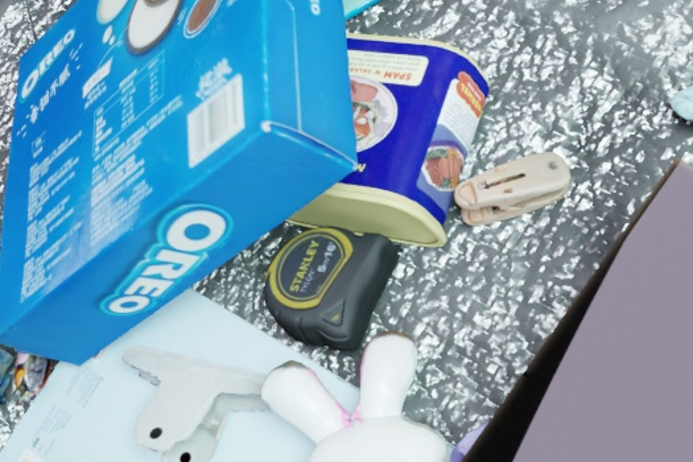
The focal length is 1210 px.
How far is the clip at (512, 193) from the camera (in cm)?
60.9
